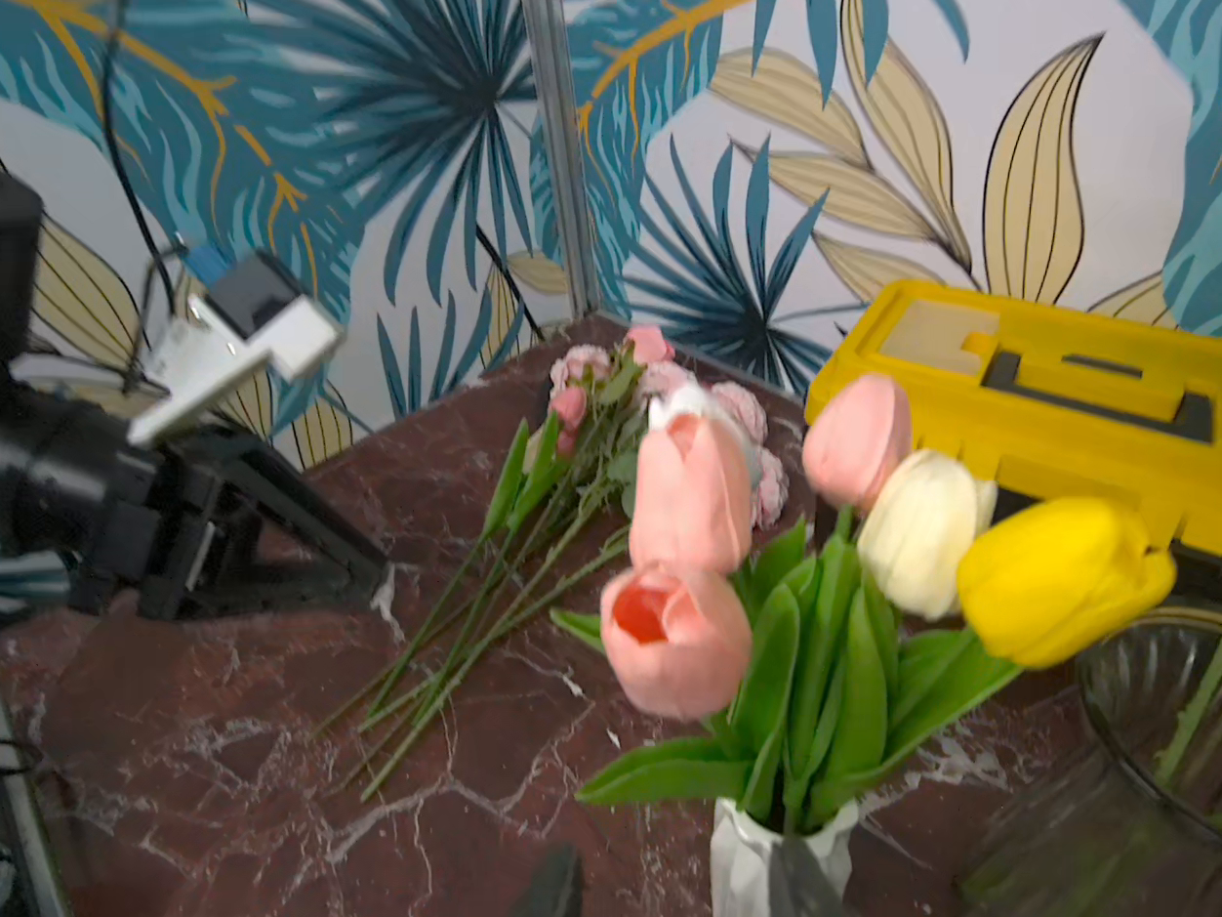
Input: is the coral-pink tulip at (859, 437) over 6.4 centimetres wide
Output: no
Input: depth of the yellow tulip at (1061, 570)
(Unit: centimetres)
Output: 15.6
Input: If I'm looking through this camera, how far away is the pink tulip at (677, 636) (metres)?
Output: 0.137
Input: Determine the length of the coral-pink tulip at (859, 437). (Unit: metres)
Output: 0.041
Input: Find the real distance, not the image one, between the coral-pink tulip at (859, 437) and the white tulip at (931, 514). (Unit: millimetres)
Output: 33
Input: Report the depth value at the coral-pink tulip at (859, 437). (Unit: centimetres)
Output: 20.7
